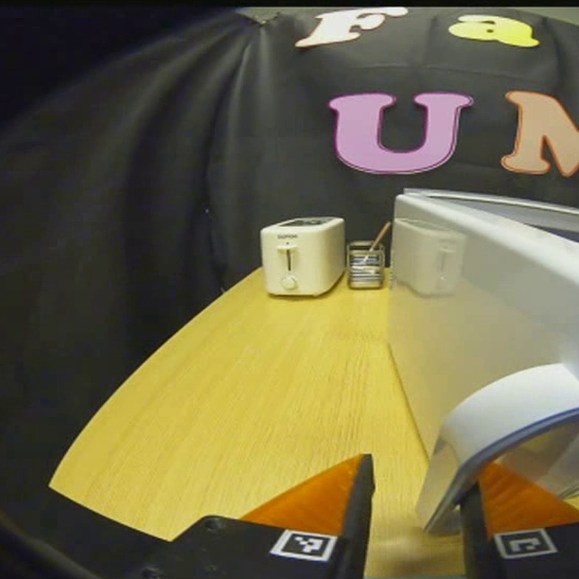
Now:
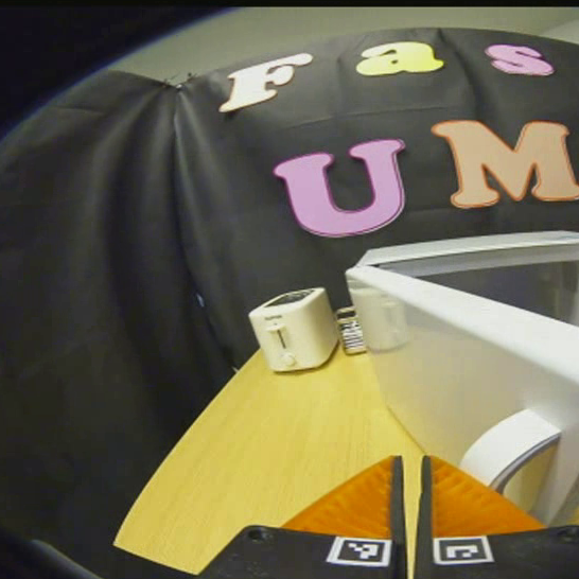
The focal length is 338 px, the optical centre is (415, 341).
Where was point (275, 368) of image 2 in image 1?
[271, 290]
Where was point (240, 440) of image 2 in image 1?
[221, 360]
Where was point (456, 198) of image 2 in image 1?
[507, 160]
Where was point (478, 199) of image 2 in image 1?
[528, 166]
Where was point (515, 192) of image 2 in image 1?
[566, 168]
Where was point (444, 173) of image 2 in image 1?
[503, 135]
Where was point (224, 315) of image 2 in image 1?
[228, 233]
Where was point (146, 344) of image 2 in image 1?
[142, 246]
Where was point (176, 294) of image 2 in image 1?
[186, 200]
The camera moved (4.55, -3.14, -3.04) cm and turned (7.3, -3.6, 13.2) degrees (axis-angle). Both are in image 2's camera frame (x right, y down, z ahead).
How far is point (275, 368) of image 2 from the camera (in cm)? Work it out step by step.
In image 1: (271, 290)
Lens distortion: too large to triangulate
Estimated depth: about 65.5 cm
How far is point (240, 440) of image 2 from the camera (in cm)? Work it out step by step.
In image 1: (221, 360)
Lens distortion: too large to triangulate
Estimated depth: about 43.6 cm
